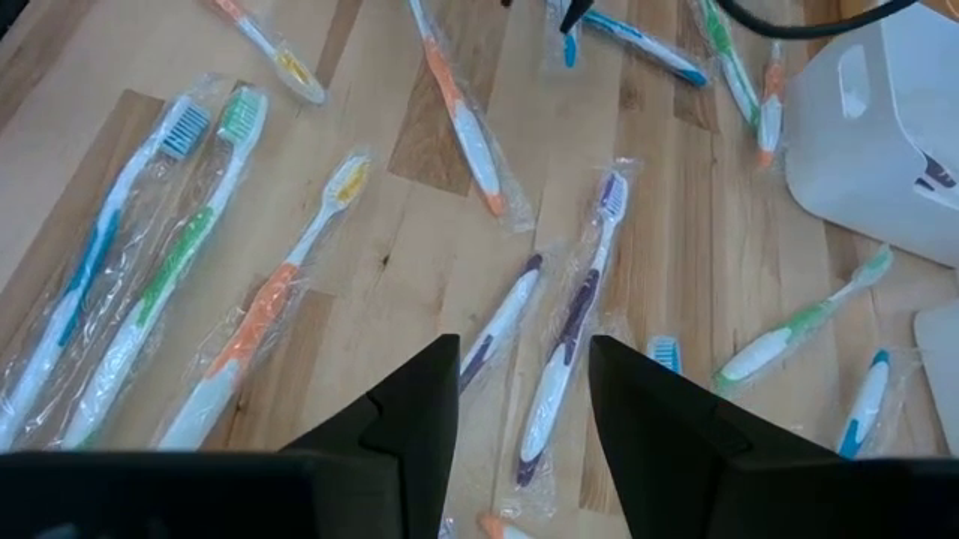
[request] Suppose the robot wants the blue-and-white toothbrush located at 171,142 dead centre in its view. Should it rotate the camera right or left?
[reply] left
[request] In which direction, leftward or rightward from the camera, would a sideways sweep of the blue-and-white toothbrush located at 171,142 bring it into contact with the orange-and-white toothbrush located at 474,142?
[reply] rightward
